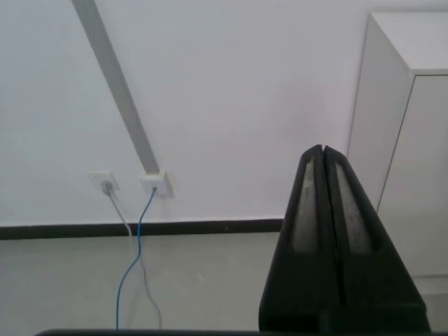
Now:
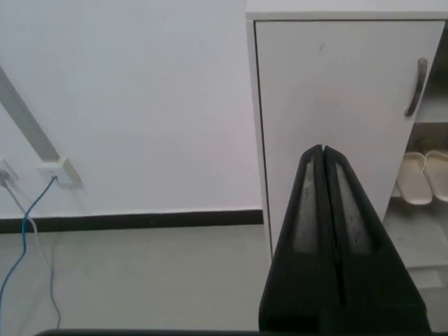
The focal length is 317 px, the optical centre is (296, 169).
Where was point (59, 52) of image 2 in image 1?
[184, 81]
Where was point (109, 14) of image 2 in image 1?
[235, 50]
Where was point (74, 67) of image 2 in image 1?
[193, 94]
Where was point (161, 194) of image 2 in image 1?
[242, 203]
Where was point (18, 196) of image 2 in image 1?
[118, 204]
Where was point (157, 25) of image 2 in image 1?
[274, 59]
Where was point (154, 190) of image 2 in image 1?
[237, 199]
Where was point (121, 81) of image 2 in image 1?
[231, 105]
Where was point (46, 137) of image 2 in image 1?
[153, 153]
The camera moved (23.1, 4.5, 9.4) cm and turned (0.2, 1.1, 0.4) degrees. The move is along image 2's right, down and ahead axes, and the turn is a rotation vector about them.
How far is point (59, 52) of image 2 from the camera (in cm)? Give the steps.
Same point in image 1: (184, 81)
Lens distortion: small
With the camera's turn undone = (184, 81) rotated by (-0.2, -1.1, -0.4) degrees = (177, 82)
Parallax in x = 177 - 59 = 118 px
Pixels from centre = 177 - 296 = -119 px
Depth = (focal length * move right - pixels from centre * move ahead) / parallax = (317 * 23.1 - (-119) * 9.4) / 118 = (7322.7 - (-1118.6)) / 118 = 8441.3 / 118 = 71.5 cm
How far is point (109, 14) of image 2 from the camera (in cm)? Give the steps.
Same point in image 1: (235, 50)
Lens distortion: small
With the camera's turn undone = (235, 50) rotated by (-0.2, -1.1, -0.4) degrees = (228, 51)
Parallax in x = 228 - 109 = 119 px
Pixels from centre = 228 - 296 = -68 px
Depth = (focal length * move right - pixels from centre * move ahead) / parallax = (317 * 23.1 - (-68) * 9.4) / 119 = (7322.7 - (-639.2)) / 119 = 7961.9 / 119 = 66.9 cm
